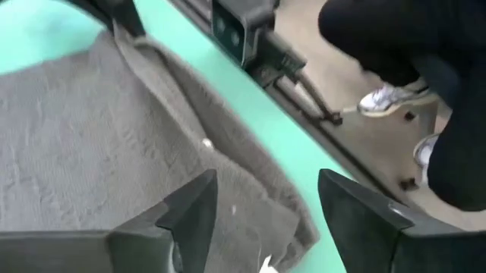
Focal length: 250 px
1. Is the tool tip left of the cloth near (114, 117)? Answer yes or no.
no
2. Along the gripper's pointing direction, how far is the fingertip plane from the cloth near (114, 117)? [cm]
Approximately 8.9 cm.
